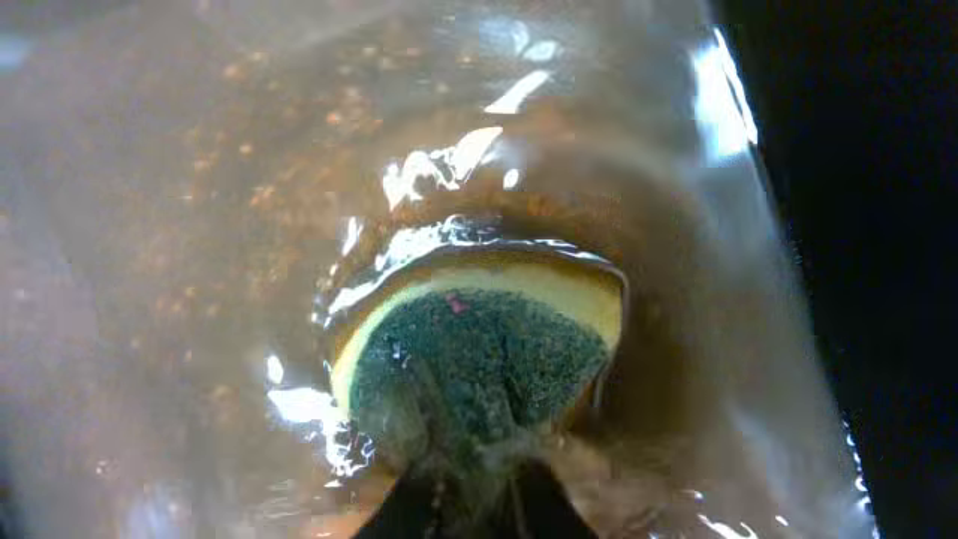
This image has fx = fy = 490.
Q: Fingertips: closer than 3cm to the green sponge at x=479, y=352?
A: yep
